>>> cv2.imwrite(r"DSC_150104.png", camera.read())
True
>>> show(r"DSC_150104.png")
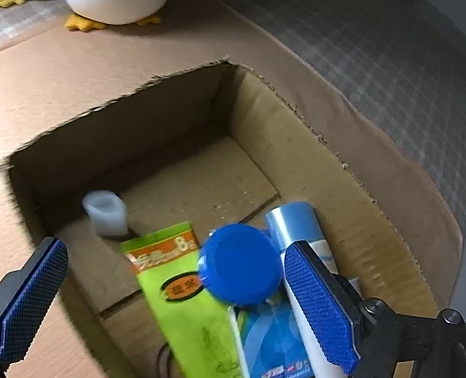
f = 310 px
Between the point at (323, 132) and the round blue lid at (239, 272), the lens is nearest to the round blue lid at (239, 272).
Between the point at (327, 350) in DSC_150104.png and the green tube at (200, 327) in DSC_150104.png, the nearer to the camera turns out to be the point at (327, 350) in DSC_150104.png.
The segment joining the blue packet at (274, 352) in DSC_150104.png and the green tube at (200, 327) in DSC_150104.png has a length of 50 mm.
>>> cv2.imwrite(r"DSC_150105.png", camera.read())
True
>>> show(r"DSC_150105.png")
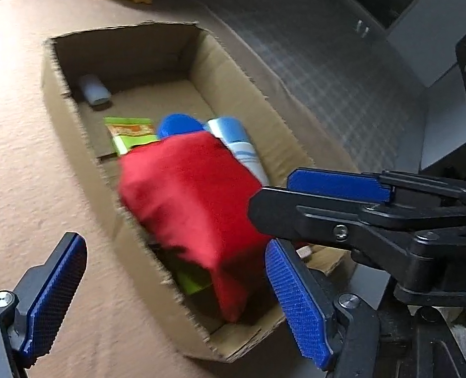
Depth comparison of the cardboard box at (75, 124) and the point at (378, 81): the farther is the point at (378, 81).
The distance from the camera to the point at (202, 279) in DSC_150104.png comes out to 179 mm.
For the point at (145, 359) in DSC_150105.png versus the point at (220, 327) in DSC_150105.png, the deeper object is the point at (220, 327) in DSC_150105.png.
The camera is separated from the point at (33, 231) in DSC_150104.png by 139 mm.
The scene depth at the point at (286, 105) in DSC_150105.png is 440 mm.
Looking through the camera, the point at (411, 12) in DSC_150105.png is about 1169 mm away.
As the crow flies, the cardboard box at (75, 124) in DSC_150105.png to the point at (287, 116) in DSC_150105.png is 311 mm.
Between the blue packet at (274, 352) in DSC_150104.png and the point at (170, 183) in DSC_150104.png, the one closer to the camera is the blue packet at (274, 352) in DSC_150104.png.
